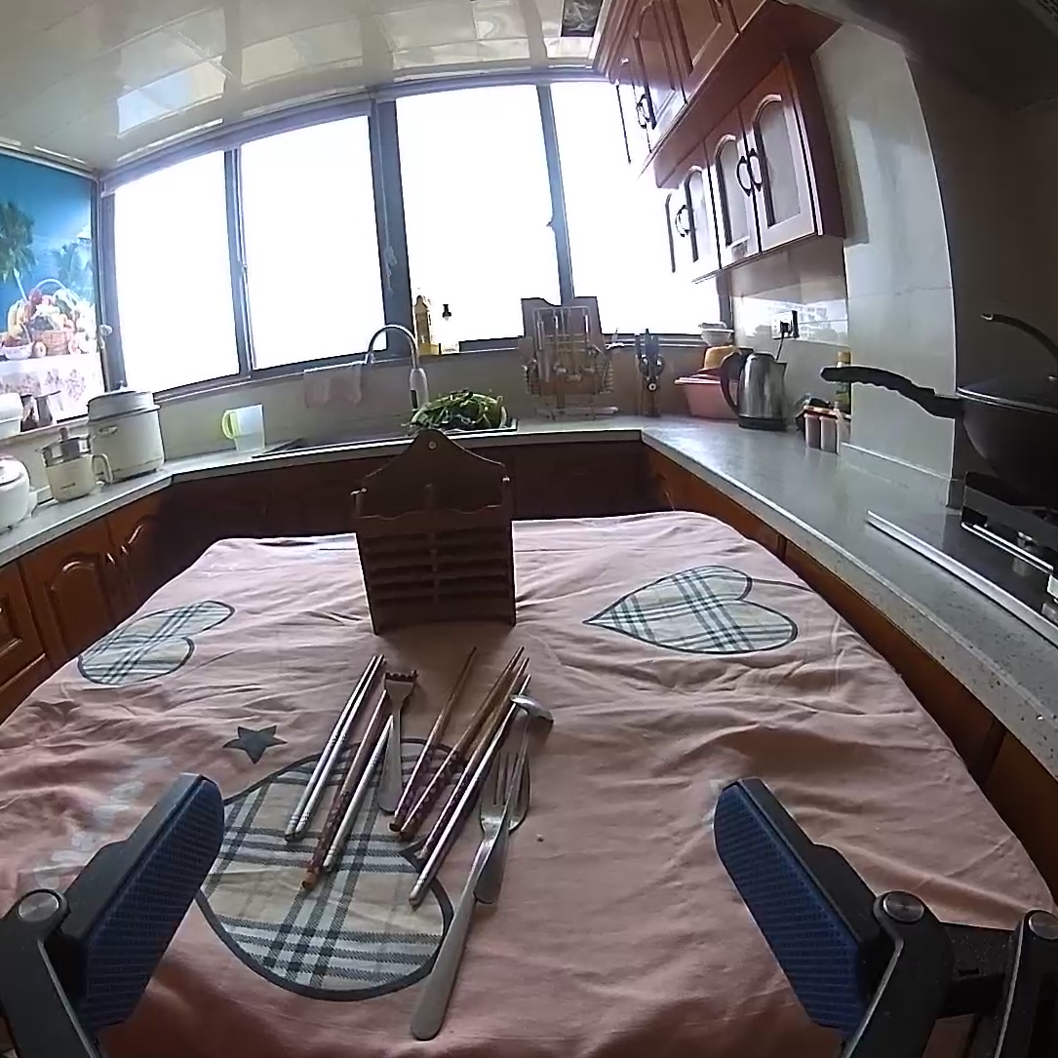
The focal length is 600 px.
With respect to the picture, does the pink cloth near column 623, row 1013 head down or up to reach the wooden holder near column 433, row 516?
Up.

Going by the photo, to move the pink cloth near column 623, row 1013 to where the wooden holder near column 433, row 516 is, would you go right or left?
Left.

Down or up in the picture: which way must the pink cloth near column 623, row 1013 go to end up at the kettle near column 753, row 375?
Up.

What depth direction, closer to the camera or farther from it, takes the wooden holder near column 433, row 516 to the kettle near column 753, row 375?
Farther.

